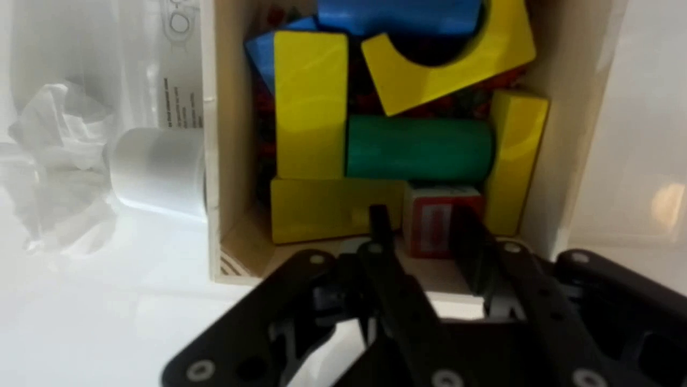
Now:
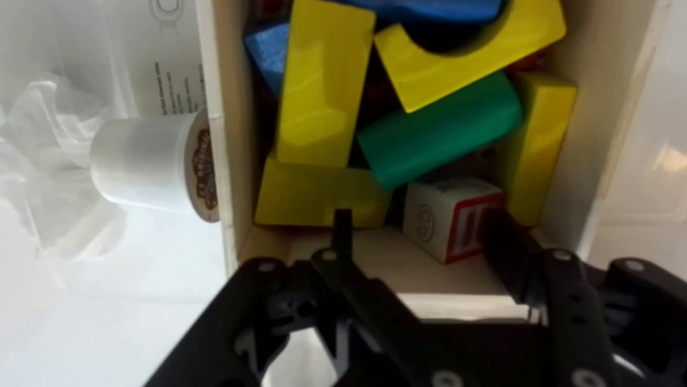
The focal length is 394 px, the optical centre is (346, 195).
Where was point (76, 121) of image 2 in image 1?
[81, 122]
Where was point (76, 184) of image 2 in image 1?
[73, 184]
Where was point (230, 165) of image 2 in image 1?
[216, 162]
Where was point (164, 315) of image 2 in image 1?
[141, 328]
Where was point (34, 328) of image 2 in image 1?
[9, 332]
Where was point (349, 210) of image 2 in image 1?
moved
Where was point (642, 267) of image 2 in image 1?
on the gripper
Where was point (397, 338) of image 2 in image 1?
on the gripper
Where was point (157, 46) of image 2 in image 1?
[167, 62]
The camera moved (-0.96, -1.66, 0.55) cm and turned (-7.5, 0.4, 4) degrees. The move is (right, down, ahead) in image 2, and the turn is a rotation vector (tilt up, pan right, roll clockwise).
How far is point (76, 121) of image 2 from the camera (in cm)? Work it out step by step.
Match in image 1: (81, 122)
Lens distortion: small
Without the rotation = (81, 122) rotated by (7.5, -0.4, -4) degrees = (62, 86)
Disparity in y = 86 - 121 = -35 px
Pixels from centre = 86 - 195 = -109 px
Depth = (focal length · move down - pixels from centre · move ahead) / disparity = (394 · (-1.66) - (-109) · 0.55) / (-35) = (-654.04 - (-59.95)) / (-35) = -594.09 / (-35) = 17.0 cm
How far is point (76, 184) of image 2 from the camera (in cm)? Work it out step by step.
Match in image 1: (73, 184)
Lens distortion: small
Without the rotation = (73, 184) rotated by (7.5, -0.4, -4) degrees = (64, 151)
Disparity in y = 151 - 184 = -33 px
Pixels from centre = 151 - 195 = -44 px
Depth = (focal length · move down - pixels from centre · move ahead) / disparity = (394 · (-1.66) - (-44) · 0.55) / (-33) = (-654.04 - (-24.2)) / (-33) = -629.84 / (-33) = 19.1 cm
